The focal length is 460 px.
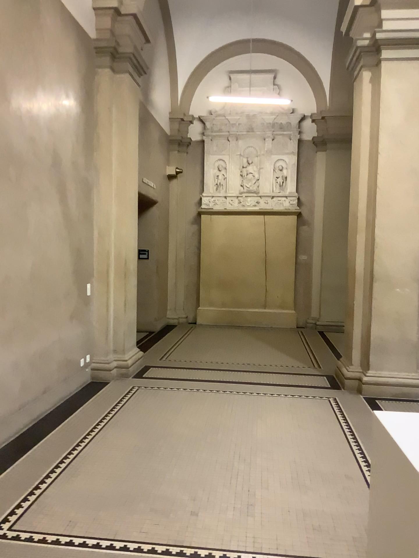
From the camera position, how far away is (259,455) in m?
3.69

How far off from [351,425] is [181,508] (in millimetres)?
2090

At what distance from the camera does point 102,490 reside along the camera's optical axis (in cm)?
311

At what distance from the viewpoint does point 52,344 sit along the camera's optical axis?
4.81 metres

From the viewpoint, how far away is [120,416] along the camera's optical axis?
445 cm

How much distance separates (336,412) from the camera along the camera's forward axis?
15.6 feet

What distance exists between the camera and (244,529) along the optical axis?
2732mm

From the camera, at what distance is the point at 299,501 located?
3.04 meters

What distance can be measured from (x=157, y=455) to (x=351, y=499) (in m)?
1.47

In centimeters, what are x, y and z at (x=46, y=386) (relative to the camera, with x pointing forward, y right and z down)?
(468, -164, 114)

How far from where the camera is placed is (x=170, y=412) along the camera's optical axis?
460cm

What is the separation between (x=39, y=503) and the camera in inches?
116

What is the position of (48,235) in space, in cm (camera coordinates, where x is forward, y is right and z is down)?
(462, -160, -37)

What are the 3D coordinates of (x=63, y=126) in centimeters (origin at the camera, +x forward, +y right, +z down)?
(498, -156, -158)

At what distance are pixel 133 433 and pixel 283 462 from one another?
4.34ft

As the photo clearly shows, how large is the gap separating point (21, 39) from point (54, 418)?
11.2ft
